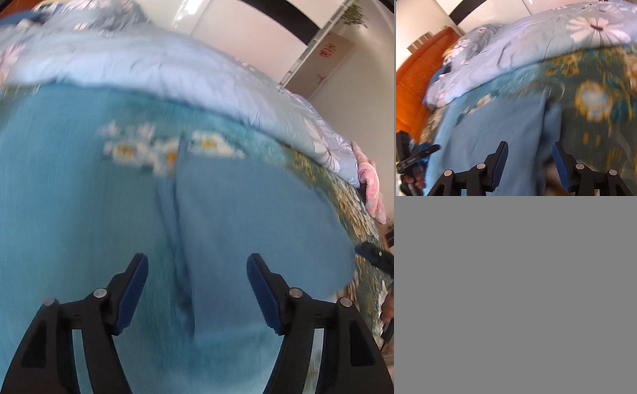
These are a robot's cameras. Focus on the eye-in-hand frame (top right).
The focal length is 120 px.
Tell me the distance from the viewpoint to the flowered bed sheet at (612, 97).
15.3 cm
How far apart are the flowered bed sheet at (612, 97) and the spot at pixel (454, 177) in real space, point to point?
24.1 cm
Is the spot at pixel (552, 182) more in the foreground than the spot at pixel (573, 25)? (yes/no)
Yes
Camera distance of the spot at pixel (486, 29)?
115.1 cm
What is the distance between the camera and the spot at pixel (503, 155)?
9.7 cm
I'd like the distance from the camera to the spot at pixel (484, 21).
140.9 cm
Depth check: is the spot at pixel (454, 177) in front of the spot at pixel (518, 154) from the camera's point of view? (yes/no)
Yes
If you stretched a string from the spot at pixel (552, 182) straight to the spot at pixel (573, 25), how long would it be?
41.1 cm
